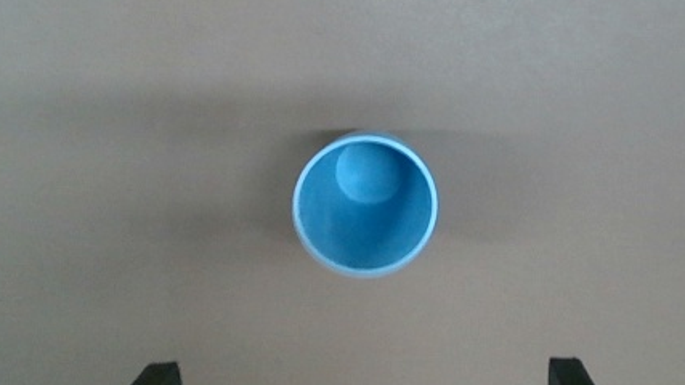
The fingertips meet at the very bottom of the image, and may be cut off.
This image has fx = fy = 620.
### Give the straight-line distance between the cup at [366, 209] and the tool tip.
0.258 metres

